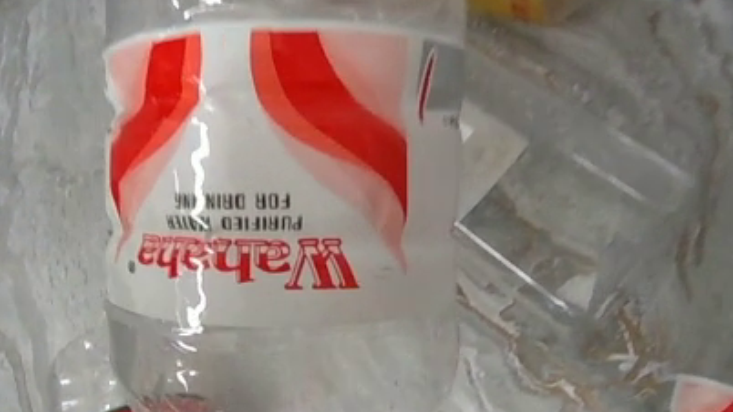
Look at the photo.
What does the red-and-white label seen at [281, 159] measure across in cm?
6.0
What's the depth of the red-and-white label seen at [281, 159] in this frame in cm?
10.8
